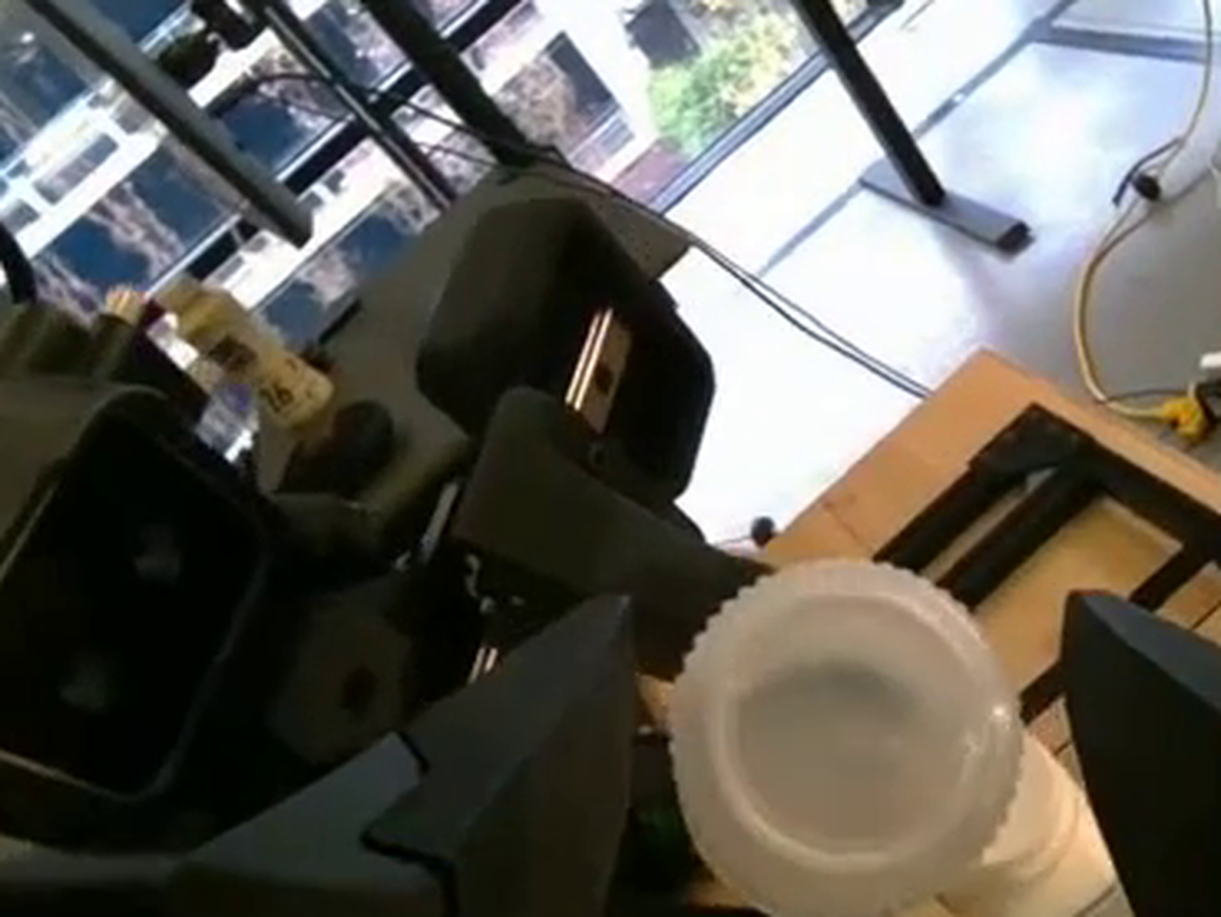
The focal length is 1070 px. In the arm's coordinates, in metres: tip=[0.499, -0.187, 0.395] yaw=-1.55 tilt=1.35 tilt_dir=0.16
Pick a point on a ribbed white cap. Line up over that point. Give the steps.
Ribbed white cap: at (838, 746)
Going straight down, the gripper lands at: (867, 634)
Offset right in the picture ≈ -0.003 m
Offset up in the picture ≈ -0.014 m
Picture right, in the arm's axes = (cos(yaw), sin(yaw)) = (cos(-1.55), sin(-1.55)) = (0.021, -1.000)
Picture up, in the arm's axes = (-sin(yaw), cos(yaw)) = (1.000, 0.021)
Move = offset right * picture right + offset up * picture up = -0.003 * (0.021, -1.000) + (-0.014) * (1.000, 0.021) = (-0.014, 0.003) m
Goal = tip + move = (0.499, -0.187) + (-0.014, 0.003) = (0.485, -0.184) m
Distance to move = sqrt((-0.014)^2 + 0.003^2) = 0.014 m
Lined up before moving (within 0.02 m)? 0.014 < 0.02, so yes
